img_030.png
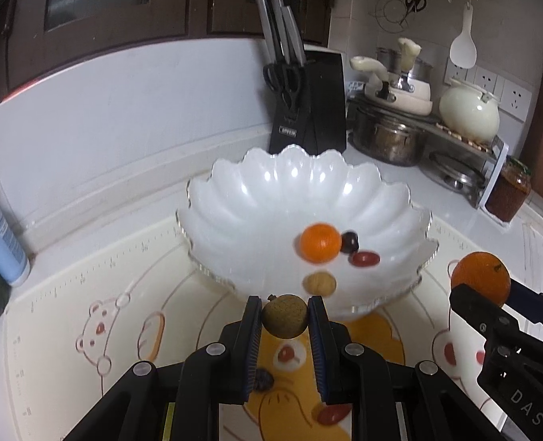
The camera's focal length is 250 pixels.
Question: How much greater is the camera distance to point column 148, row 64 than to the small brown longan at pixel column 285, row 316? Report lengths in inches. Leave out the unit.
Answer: 7.1

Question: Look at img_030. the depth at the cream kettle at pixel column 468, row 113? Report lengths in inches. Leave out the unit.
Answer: 14.3

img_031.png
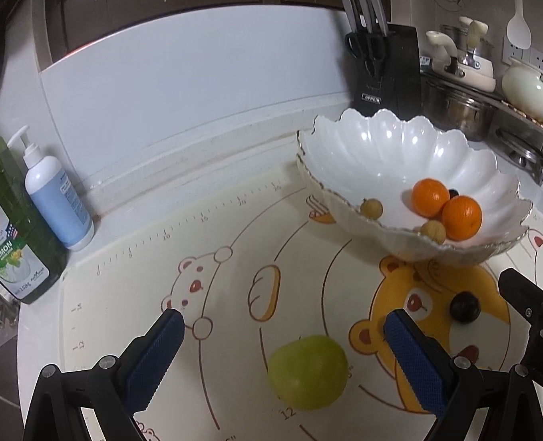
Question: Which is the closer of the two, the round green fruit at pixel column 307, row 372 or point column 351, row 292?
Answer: round green fruit at pixel column 307, row 372

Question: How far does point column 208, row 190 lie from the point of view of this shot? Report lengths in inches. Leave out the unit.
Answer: 12.7

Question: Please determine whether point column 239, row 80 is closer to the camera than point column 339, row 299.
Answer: No

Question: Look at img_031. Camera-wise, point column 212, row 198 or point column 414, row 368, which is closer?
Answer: point column 414, row 368

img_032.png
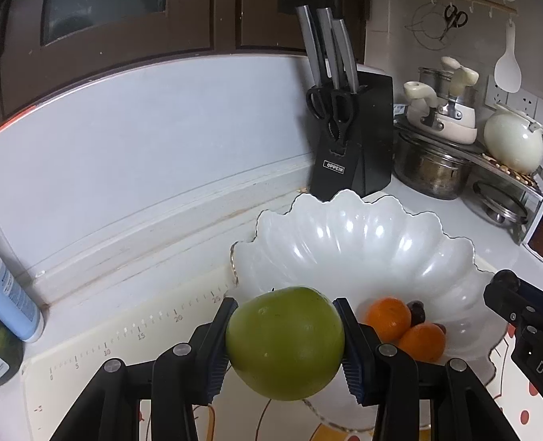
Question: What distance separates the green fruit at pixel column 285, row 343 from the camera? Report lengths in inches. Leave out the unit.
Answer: 2.8

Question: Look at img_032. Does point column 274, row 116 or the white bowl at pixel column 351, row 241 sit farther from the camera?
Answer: point column 274, row 116

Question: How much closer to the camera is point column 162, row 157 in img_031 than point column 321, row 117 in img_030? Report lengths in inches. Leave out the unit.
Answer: 3.4

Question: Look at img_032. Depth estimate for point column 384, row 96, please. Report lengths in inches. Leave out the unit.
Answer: 12.6

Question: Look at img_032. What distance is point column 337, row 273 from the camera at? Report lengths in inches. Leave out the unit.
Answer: 11.1

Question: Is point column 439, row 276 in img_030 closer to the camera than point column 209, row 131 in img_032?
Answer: Yes

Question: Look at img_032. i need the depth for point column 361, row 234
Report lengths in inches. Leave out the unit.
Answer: 12.0

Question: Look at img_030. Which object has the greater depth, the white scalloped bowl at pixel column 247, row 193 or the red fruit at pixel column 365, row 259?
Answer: white scalloped bowl

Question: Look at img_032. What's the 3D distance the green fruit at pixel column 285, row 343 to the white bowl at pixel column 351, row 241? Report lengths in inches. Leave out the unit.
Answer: 9.9

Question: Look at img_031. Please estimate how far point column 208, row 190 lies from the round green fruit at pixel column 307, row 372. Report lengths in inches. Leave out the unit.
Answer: 10.5

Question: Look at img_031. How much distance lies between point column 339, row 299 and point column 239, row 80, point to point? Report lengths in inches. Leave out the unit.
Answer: 13.6

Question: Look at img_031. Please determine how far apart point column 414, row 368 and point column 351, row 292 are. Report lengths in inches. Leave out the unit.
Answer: 4.9

